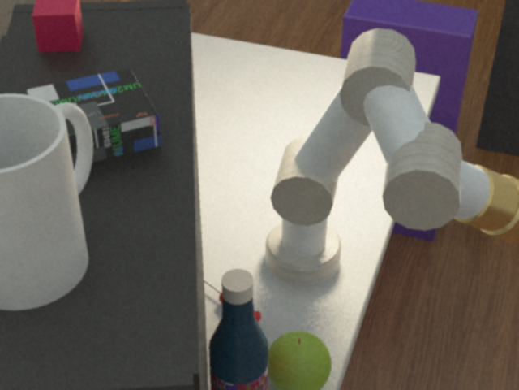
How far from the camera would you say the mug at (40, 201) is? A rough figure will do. 48 cm
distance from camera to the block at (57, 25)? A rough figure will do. 74 cm
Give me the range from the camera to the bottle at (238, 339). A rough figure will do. 83 cm
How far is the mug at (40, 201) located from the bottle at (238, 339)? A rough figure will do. 39 cm
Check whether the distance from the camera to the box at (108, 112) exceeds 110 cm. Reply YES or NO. NO
